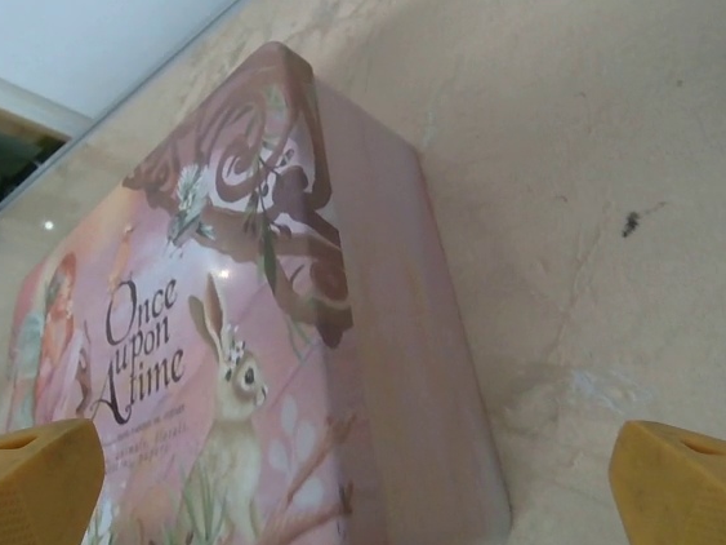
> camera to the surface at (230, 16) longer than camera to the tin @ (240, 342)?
yes
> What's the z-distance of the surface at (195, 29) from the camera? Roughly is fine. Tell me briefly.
Looking through the camera, the surface at (195, 29) is about 53 cm away.
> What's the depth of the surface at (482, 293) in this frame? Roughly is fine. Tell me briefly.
From where the picture was taken, the surface at (482, 293) is about 20 cm away.
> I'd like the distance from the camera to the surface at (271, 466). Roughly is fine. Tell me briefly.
The range from the camera to the surface at (271, 466) is 13 cm.
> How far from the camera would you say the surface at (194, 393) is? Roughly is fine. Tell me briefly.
Relative to the camera, the surface at (194, 393) sits at a depth of 16 cm.
